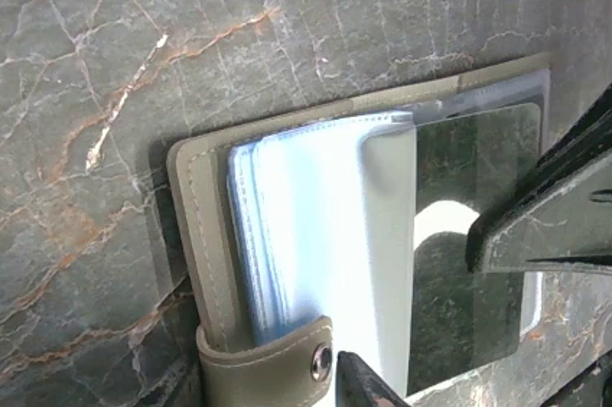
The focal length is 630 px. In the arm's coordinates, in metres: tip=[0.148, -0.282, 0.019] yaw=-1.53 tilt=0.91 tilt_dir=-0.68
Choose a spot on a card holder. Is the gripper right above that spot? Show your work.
Card holder: pixel (261, 388)
Spot straight below the gripper: (265, 368)
Error right in the image ≈ -0.004 m
Error up in the image ≈ -0.003 m
Image right, in the arm's axes = (cos(yaw), sin(yaw)) = (cos(-1.53), sin(-1.53)) = (0.041, -0.999)
Image up, in the arm's axes = (-sin(yaw), cos(yaw)) = (0.999, 0.041)
Move = error right × image right + error up × image up = -0.004 × (0.041, -0.999) + (-0.003) × (0.999, 0.041) = (-0.003, 0.004) m
New position = tip + move = (0.148, -0.282) + (-0.003, 0.004) = (0.145, -0.278) m
Length of the move = √((-0.003)² + 0.004²) = 0.005 m
Lined up (within 0.02 m)? 0.005 < 0.02, so yes
